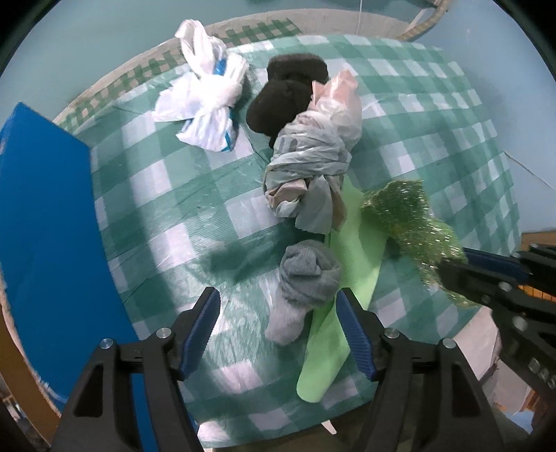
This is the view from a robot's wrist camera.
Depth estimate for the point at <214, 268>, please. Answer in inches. 5.8
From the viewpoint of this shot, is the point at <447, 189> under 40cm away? Yes
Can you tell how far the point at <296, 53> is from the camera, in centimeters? 16.2
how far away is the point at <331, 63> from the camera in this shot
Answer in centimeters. 16.5
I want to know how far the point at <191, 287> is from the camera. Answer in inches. 5.7
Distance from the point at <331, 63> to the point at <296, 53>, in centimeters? 3.8
